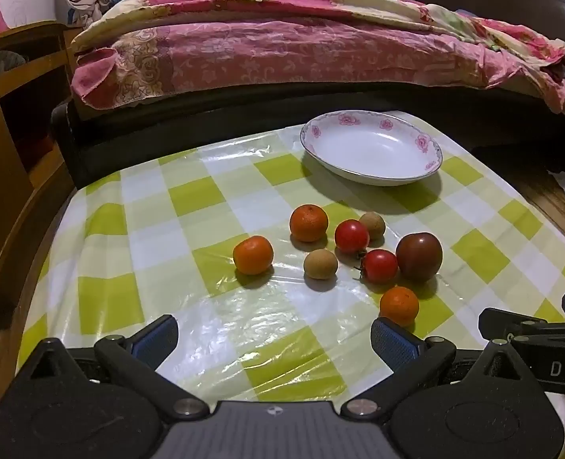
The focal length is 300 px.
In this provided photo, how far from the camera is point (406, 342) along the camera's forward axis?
0.099 m

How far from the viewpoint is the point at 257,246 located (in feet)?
0.761

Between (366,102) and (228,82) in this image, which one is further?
(366,102)

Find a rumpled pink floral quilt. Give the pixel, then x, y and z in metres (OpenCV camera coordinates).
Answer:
(292, 54), at (0.016, -0.258, 0.379)

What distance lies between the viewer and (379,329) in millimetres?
122

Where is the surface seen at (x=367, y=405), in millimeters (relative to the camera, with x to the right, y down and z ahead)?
(20, 40, 57)

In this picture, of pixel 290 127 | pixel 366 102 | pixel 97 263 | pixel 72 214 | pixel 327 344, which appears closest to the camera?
pixel 327 344

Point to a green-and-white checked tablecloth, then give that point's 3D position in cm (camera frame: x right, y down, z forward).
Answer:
[145,228], at (-14.1, -0.2, 28.3)

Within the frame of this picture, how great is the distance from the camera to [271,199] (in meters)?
0.318

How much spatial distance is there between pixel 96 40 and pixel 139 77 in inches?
4.63

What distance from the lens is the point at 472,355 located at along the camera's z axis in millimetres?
81

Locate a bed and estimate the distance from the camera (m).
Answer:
[312, 101], 0.423 m

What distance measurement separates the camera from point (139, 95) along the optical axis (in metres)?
0.334

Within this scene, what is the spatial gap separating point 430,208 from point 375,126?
169 millimetres

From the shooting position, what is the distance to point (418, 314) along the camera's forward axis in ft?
0.689

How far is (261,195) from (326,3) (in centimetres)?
40.4

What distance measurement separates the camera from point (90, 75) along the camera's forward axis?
0.986 ft

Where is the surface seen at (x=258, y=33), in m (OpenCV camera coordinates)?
(-0.032, -0.286, 0.362)

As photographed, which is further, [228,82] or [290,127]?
[290,127]

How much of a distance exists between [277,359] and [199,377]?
0.178ft
